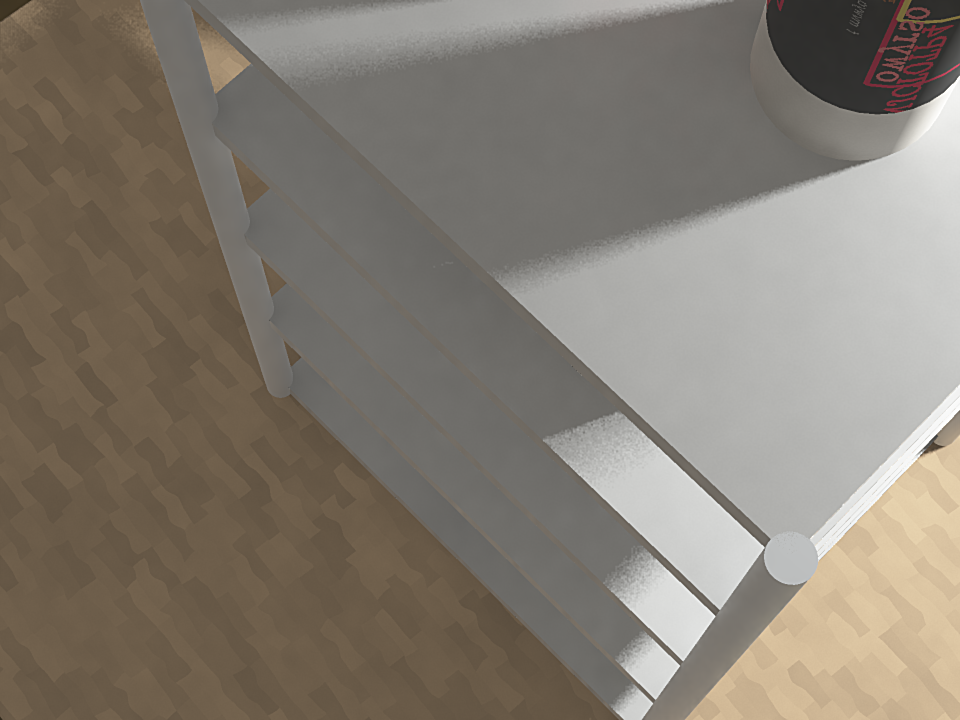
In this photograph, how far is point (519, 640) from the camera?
1.201 meters

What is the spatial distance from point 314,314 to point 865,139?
0.492 meters

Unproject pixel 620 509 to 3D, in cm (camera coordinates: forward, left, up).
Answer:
(79.8, -6.0, -6.4)

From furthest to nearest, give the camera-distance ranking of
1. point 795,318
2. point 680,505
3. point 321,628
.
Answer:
point 321,628
point 680,505
point 795,318

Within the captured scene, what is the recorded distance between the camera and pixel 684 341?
2.228ft

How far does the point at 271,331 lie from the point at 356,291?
170 mm

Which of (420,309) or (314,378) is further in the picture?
(314,378)

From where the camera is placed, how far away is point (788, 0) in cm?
64.0

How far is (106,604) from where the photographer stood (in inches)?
47.46

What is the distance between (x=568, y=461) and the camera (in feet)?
2.639

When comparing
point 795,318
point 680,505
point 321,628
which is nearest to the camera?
point 795,318

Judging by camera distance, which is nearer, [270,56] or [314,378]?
[270,56]

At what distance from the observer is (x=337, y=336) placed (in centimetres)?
110.7

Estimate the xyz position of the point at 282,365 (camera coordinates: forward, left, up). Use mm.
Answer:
(1193, 126, -4)

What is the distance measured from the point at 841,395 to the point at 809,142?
0.098m

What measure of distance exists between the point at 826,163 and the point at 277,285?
2.079 feet

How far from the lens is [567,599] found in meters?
1.059

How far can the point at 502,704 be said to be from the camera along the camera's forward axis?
3.898 ft

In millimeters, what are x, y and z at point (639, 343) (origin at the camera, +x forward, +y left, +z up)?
(679, -58, 6)

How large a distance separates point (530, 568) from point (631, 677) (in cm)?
8.3

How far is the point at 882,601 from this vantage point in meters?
1.211

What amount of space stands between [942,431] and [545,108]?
0.601 meters

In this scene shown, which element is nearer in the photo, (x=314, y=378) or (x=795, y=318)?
(x=795, y=318)
